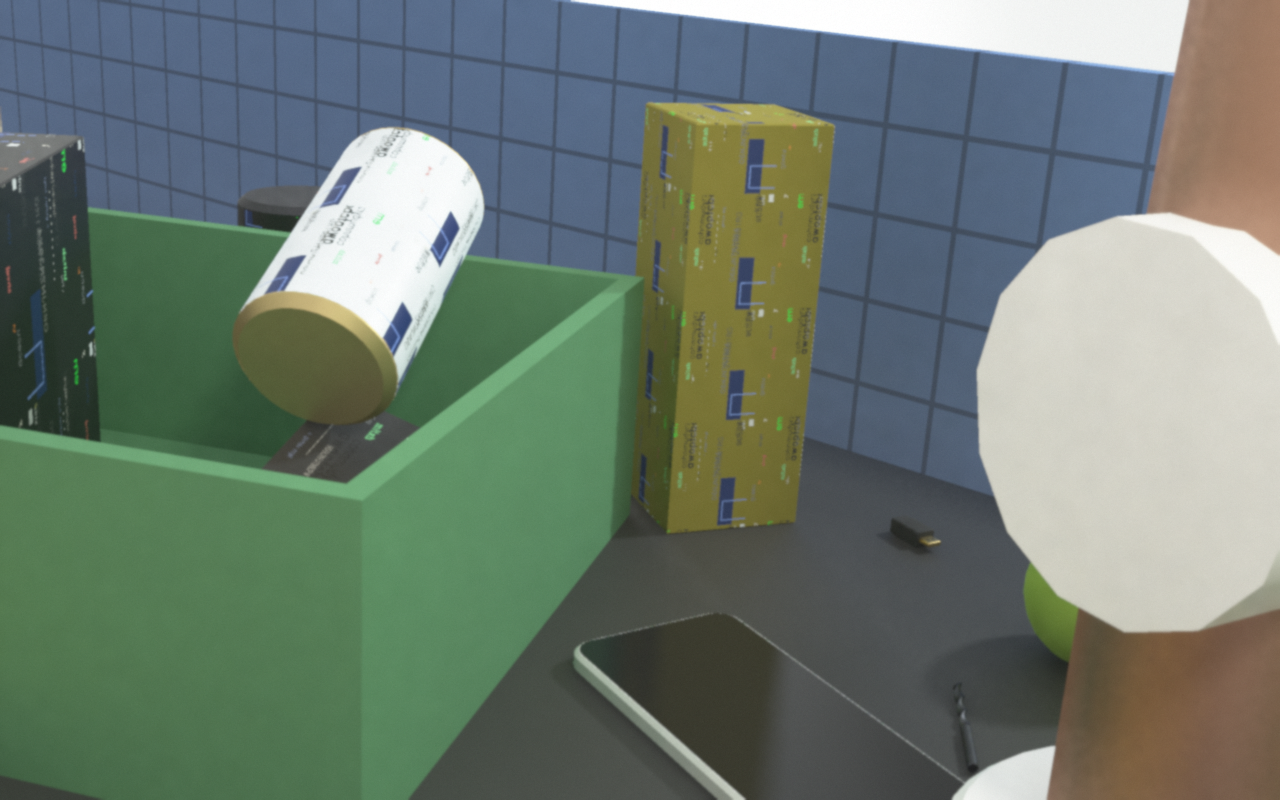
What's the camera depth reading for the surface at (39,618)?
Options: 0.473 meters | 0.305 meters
0.473 meters
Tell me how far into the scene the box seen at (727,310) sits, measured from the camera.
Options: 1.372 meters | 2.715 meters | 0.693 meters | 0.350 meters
0.693 meters
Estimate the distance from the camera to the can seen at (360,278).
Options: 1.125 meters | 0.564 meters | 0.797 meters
0.564 meters
